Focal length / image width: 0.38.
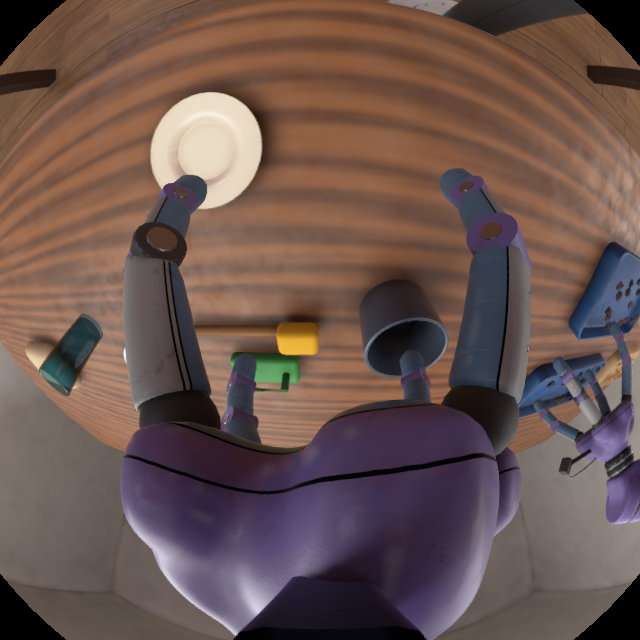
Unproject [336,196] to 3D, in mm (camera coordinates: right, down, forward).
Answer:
(17, -125, 227)

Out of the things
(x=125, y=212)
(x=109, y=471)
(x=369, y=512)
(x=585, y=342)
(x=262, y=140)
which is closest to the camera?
(x=369, y=512)

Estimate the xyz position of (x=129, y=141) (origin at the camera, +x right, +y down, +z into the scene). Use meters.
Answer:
(-0.213, -0.200, 0.163)

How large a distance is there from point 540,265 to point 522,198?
0.403 ft

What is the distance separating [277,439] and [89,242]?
642 mm

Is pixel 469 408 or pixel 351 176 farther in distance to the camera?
pixel 351 176

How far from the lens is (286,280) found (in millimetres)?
295

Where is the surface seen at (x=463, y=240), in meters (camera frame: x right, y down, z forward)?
(0.173, -0.096, 0.251)

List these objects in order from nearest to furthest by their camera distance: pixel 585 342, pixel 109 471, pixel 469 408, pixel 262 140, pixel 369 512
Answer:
pixel 369 512 → pixel 469 408 → pixel 262 140 → pixel 585 342 → pixel 109 471

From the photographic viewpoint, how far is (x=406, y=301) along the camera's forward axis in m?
0.25

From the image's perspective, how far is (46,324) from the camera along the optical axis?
0.35 m

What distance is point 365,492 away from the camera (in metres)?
0.02

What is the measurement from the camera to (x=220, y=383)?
17.64 inches

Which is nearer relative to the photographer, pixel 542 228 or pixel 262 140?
pixel 262 140

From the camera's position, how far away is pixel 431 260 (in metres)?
0.27

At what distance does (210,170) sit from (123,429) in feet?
3.77

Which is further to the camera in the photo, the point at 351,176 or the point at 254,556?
the point at 351,176

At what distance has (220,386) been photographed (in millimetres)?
455

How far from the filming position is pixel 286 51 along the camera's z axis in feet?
0.41

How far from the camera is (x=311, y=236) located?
25.7 centimetres

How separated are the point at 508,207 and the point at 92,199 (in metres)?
0.53

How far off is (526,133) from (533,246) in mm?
158

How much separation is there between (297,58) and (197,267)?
263mm
